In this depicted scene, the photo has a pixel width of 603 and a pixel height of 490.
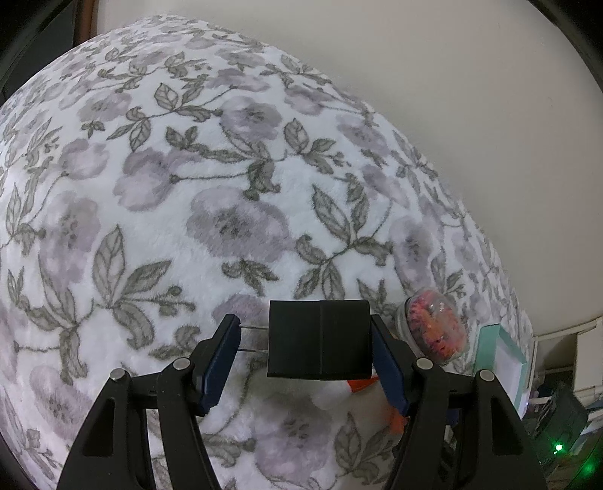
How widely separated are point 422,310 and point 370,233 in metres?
0.08

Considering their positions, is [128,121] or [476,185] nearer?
[128,121]

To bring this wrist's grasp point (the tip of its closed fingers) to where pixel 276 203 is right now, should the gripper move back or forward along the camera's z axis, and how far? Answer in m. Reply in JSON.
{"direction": "forward", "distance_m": 0.040}

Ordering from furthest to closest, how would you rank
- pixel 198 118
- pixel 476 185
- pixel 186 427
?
pixel 476 185
pixel 198 118
pixel 186 427

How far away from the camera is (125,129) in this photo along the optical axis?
0.14 metres

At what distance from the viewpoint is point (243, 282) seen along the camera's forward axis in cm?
14.4

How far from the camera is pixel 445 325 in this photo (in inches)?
5.83

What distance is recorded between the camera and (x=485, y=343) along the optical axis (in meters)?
0.21

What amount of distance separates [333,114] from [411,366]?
0.889 ft

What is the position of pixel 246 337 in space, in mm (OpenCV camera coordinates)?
(-33, 48, 134)

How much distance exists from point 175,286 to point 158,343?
37 mm

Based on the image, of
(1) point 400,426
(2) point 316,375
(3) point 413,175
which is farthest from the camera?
(3) point 413,175

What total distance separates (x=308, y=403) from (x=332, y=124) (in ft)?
0.88

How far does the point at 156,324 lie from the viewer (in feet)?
0.37

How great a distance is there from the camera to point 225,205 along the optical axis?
15.4cm

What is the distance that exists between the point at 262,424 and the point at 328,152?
23.5 cm

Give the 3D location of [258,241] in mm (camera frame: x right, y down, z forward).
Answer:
(-29, -12, 156)

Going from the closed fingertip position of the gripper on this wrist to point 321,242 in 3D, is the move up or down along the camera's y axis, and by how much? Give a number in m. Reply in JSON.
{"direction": "up", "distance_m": 0.047}

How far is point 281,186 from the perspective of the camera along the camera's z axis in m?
0.18

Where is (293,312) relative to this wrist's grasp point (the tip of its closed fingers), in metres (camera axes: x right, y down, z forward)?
(-0.003, -0.011, -0.026)

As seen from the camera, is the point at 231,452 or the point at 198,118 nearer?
the point at 231,452

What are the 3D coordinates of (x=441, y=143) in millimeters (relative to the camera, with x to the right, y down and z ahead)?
(215, -177, 275)

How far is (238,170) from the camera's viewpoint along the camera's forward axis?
0.544 ft

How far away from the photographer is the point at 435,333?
0.451ft

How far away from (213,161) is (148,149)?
59mm

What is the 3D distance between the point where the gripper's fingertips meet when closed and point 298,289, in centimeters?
3.0

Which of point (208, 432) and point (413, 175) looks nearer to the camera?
point (208, 432)
